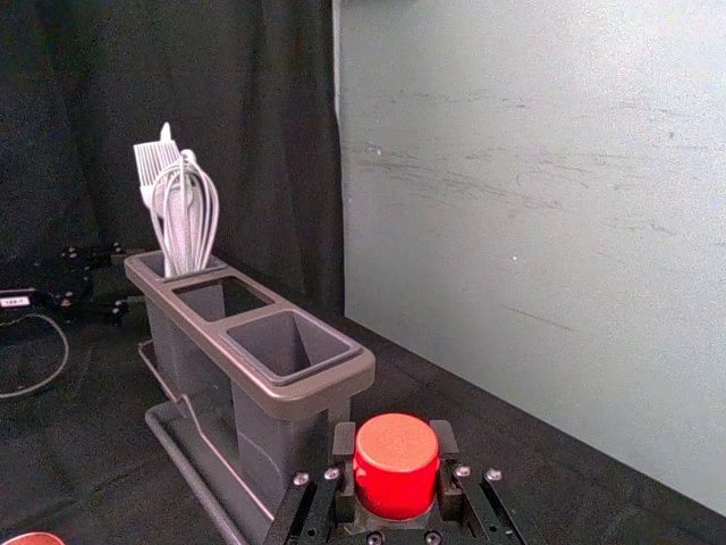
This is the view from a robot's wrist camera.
### Is the red cap more than 2 in wide, edge to edge? Yes or no?
No.

